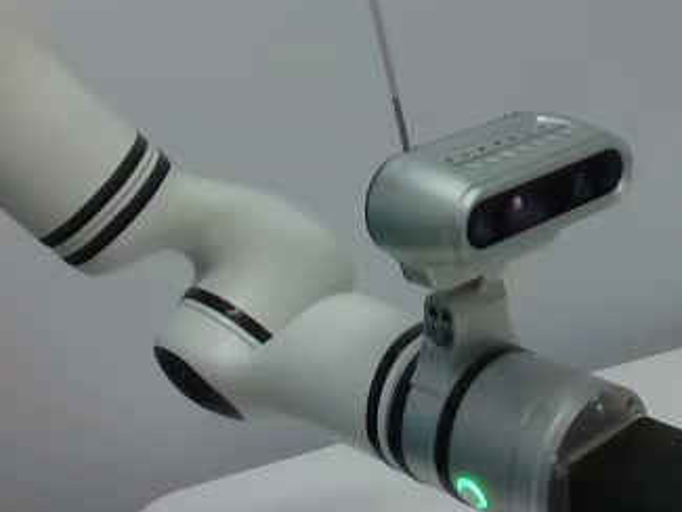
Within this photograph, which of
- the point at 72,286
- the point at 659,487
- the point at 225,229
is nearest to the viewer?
the point at 659,487

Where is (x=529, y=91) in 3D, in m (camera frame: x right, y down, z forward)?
(0.134, -0.117, 0.892)

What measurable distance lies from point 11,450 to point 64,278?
12.5cm

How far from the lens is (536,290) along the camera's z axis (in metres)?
0.92

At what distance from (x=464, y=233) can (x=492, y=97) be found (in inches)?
18.47

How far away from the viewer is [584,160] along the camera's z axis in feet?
1.53

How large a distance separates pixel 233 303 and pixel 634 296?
428mm

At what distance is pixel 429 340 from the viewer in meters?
0.50

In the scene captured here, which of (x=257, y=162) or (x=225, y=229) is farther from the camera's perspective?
(x=257, y=162)

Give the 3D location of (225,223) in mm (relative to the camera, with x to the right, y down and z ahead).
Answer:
(-54, -15, 599)

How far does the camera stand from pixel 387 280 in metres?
0.91

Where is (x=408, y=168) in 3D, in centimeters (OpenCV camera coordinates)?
(2.4, -3.2, 46.2)

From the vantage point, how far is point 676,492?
421 millimetres

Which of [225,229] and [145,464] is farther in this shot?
[145,464]

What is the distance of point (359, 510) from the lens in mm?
735

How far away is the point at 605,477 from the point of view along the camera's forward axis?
439 millimetres

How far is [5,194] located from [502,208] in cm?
24.5

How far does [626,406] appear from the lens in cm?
46.4

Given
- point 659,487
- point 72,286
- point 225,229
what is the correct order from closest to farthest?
point 659,487
point 225,229
point 72,286

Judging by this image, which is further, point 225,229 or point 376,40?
point 376,40

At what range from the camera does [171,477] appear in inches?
35.53

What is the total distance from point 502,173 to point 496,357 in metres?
0.08

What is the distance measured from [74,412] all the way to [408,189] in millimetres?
500
